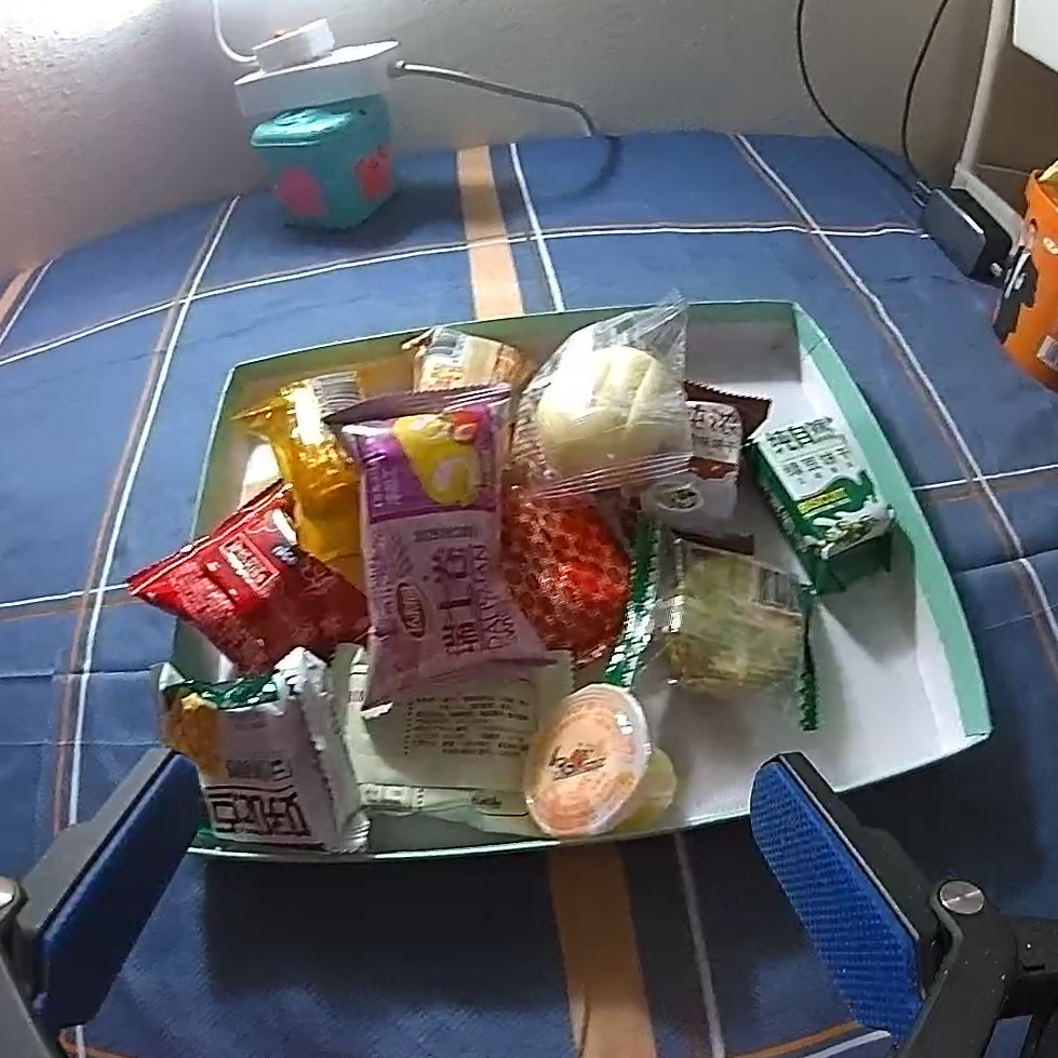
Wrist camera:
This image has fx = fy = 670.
Input: If the wrapped bun tows the red packet seen at (243, 587) behind it, which way is the pair heading in the image, right or left?
Output: right
Input: Would 'it's to the right of the wrapped bun' be a correct hint for locating the white-and-green packet seen at (265, 771) in this photo?
Output: no
Input: In the camera view, does sliding the yellow packet seen at (319, 457) away from the orange jelly cup mean moving it right or left?
Output: left
Input: If you read the image row by row starting at the bottom edge, which of the white-and-green packet seen at (265, 771) or the wrapped bun comes up first?
Output: the white-and-green packet
